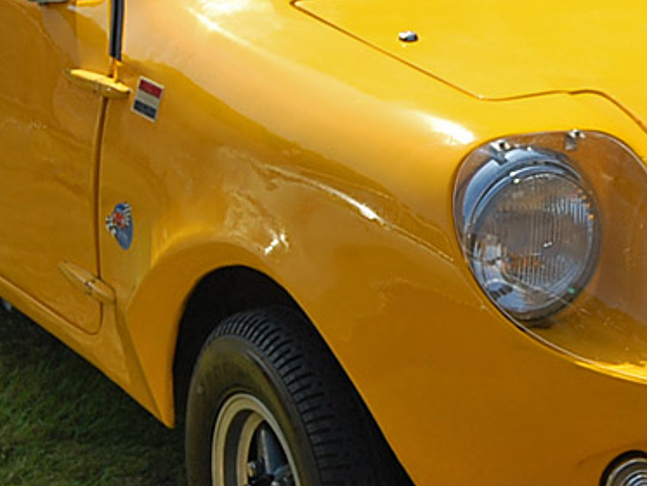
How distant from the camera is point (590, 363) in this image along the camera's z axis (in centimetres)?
242

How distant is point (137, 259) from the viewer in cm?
320

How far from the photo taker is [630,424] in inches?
94.9

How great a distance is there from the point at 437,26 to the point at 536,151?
1.80ft

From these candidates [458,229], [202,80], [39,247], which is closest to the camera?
[458,229]

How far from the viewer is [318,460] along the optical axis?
106 inches

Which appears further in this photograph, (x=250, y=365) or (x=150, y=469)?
(x=150, y=469)

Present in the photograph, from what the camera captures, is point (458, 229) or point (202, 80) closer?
point (458, 229)

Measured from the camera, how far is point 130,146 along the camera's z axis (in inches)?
126

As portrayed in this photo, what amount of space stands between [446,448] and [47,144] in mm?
1268

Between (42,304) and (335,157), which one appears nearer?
(335,157)

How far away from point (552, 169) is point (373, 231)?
271mm

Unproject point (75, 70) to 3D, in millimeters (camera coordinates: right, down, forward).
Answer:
(-456, -320, 3391)

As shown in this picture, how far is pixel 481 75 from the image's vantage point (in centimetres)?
281

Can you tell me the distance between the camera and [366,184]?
8.62 ft

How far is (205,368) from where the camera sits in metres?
2.97

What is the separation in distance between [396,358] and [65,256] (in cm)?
112

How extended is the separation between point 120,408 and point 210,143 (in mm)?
1253

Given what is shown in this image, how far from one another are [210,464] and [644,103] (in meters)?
0.94

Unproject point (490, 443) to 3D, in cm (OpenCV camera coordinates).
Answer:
(23, 28, 250)

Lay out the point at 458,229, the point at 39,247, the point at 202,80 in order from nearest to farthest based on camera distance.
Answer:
the point at 458,229, the point at 202,80, the point at 39,247

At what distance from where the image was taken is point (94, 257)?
3.38 metres

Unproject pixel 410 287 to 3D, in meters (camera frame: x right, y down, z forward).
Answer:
(0.12, 0.06, 2.53)
